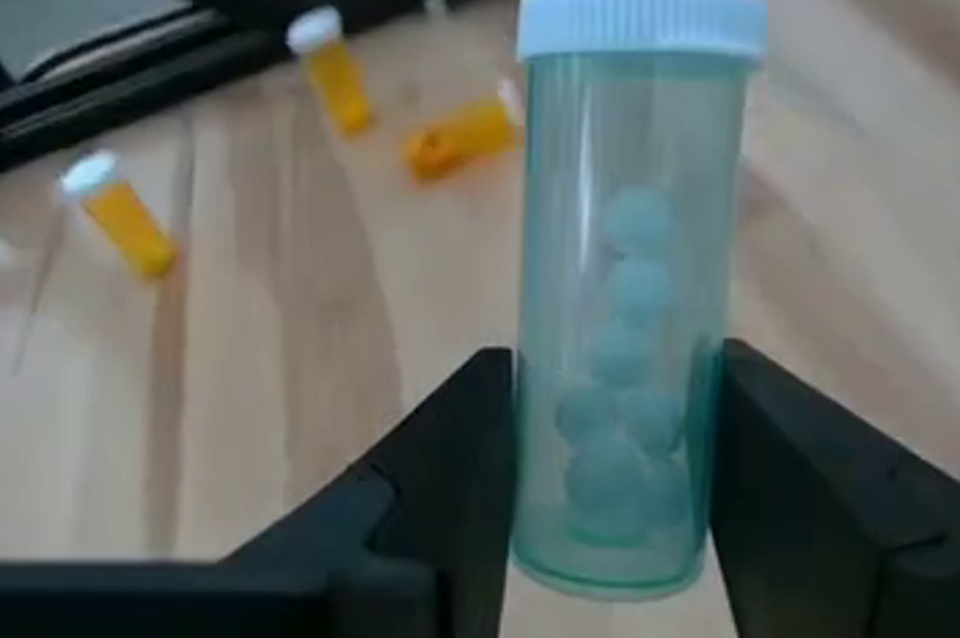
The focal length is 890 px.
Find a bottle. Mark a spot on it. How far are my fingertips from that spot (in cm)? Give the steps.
Where the fingertips would meet: at (600, 384), depth ≈ 10.9 cm
Bottle: at (642, 53), depth ≈ 9.0 cm
Ahead = object depth − fingertip depth = 9.0 − 10.9 = -1.9 cm
Right of the fingertips ≈ 0.2 cm
Down from the fingertips ≈ -3.7 cm
Distance = √(ahead² + right² + down²) = √((-1.9)² + 0.2² + (-3.7)²) = 4.2 cm
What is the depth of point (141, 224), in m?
0.43
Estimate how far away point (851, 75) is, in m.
0.41
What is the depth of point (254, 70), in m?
0.58
